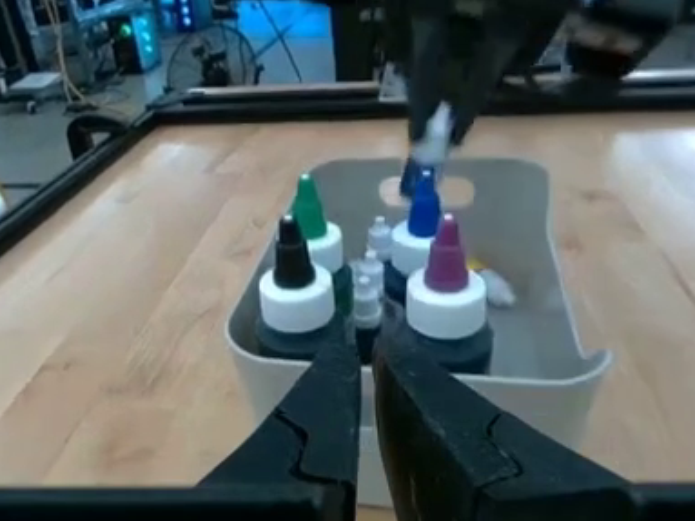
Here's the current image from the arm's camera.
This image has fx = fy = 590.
dist the bottle located at <432, 142> to pixel <685, 371>, in centimetres? Answer in a sentence.
Answer:
The vector from the bottle located at <432, 142> to pixel <685, 371> has a length of 18.2 cm.
what depth is pixel <685, 371> at
Give it in centimetres. Tell me briefly.
Answer:
The photo places pixel <685, 371> at a depth of 31.9 cm.
Tell me the distance from the viewpoint to the bottle located at <432, 142>. Give it in centimetres. Answer in a sentence.
Answer:
The z-distance from the camera to the bottle located at <432, 142> is 27.4 cm.
Answer this for the image: pixel <345, 207> closer to the camera than pixel <91, 412>?
Answer:
no
